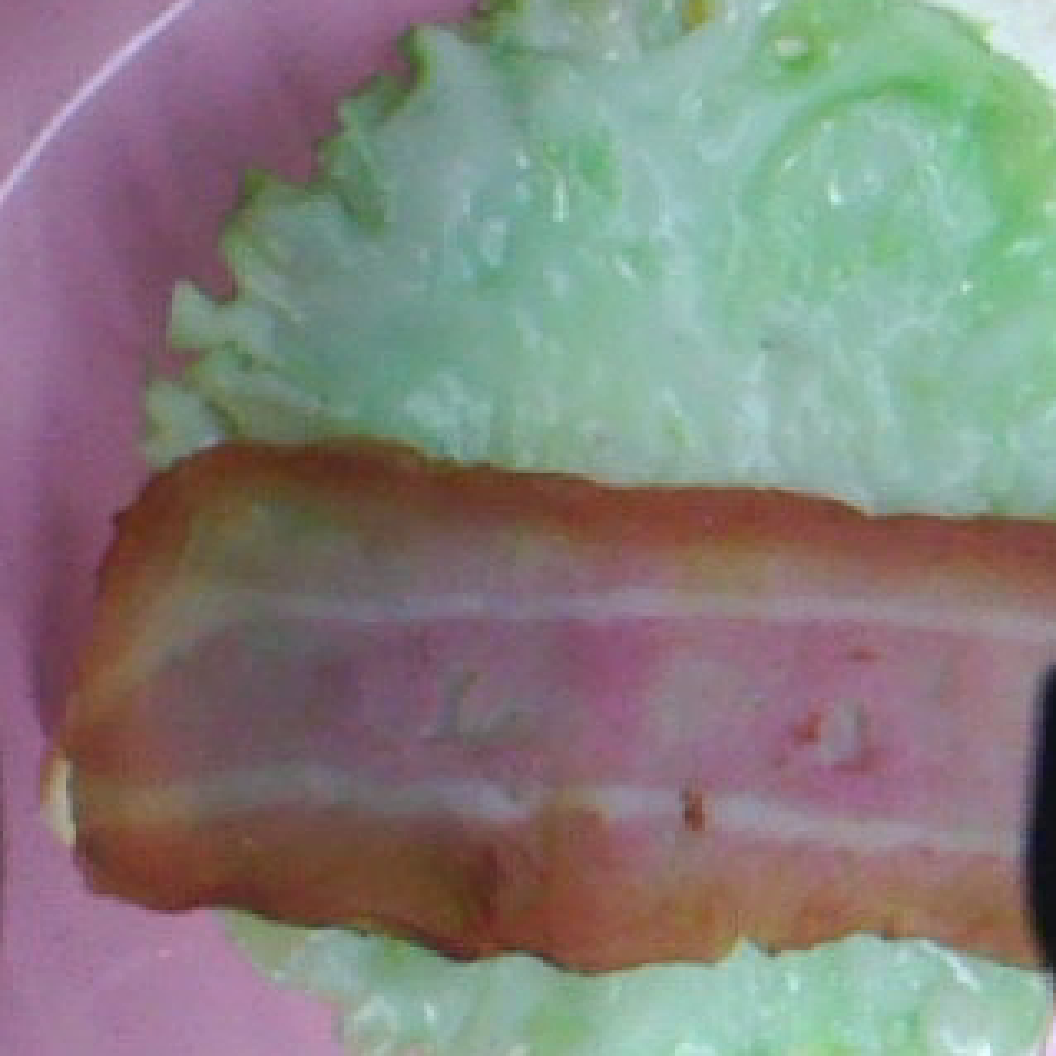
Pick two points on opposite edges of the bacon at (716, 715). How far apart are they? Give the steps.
Actual size ≈ 4.5 cm
Edges: (696, 958), (735, 490)
Size in the image = sqrt((735 - 696)^2 + (958 - 490)^2) = 470 px
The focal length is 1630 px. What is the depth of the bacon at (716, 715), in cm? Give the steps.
Depth = focal length * actual size / size in the image = 1630 * 4.5 / 470 = 15.6 cm
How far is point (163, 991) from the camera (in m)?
0.170
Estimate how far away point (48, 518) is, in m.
0.166
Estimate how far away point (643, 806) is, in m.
0.155
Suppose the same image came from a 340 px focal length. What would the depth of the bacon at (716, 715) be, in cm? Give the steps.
Depth = focal length * actual size / size in the image = 340 * 4.5 / 470 = 3.3 cm
